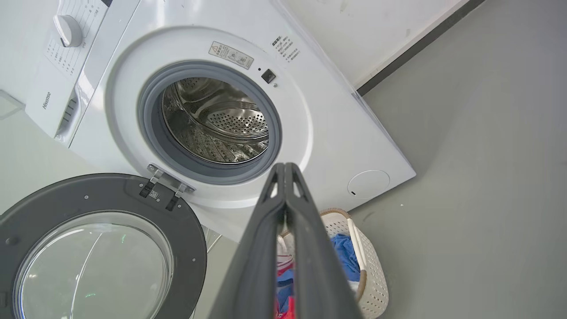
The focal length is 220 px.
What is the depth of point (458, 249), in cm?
44.7
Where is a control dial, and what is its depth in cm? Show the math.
Location: (67, 29)
Opposite edges: (63, 15), (76, 46)
Size in the image = √((76 − 63)² + (46 − 15)²) = 34 px
Physical size ≈ 5.5 cm
Depth = focal length × physical size / size in the image = 220 × 5.5 / 34 = 35.6 cm
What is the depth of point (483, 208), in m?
0.454
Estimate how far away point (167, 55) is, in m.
0.422
